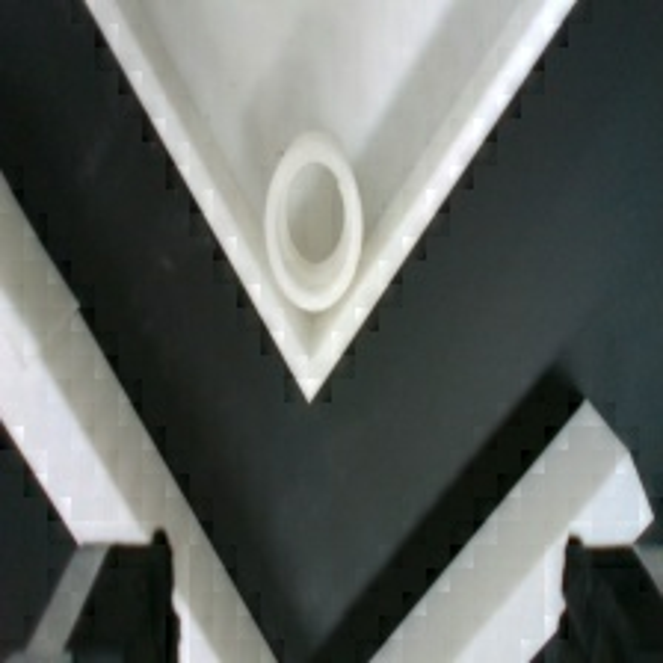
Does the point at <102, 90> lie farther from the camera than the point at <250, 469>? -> No.
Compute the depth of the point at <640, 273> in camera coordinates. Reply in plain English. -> Depth: 0.195 metres.
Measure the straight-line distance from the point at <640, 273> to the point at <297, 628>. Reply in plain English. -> Roughly 0.171 metres in a straight line.
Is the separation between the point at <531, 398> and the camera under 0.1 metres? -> No.
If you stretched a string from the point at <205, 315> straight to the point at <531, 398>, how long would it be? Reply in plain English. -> I'd say 0.138 metres.
